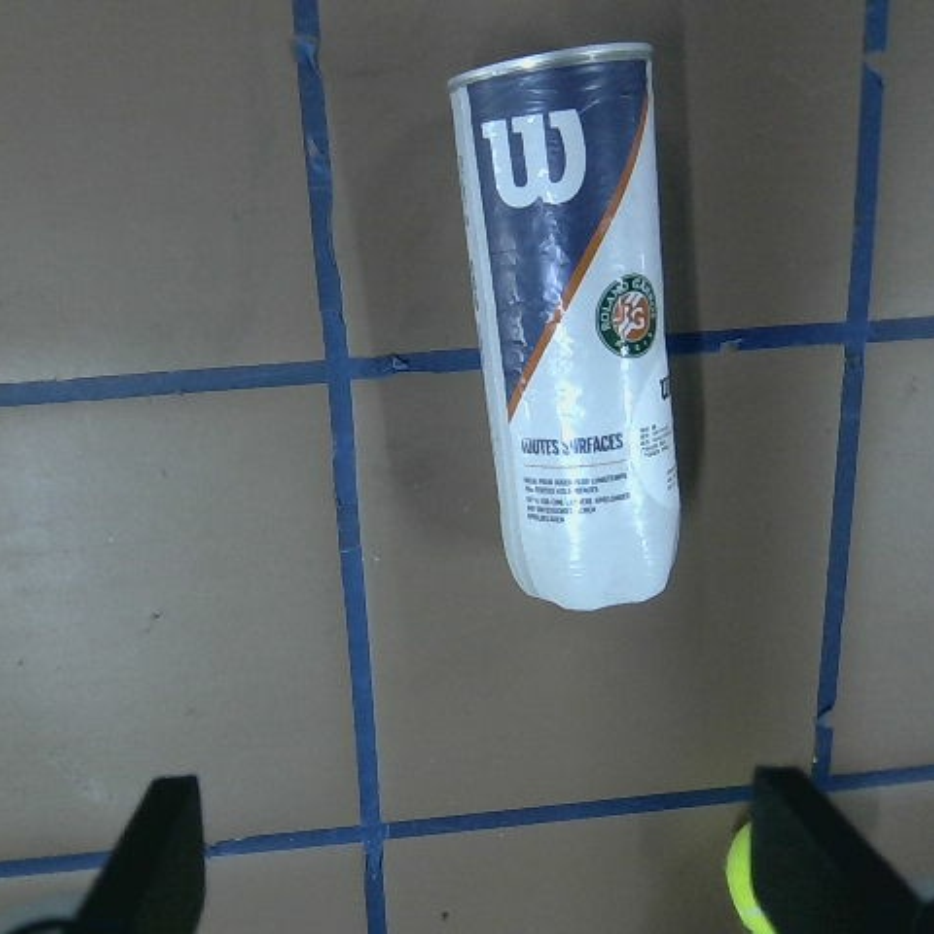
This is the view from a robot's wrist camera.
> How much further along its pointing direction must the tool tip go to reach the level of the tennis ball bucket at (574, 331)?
About 18.1 cm, forward only.
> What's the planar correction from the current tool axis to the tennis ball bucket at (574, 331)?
Go 5.1 cm to the right and 9.2 cm up.
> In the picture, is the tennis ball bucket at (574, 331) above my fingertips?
Yes.
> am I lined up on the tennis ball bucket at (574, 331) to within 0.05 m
No.
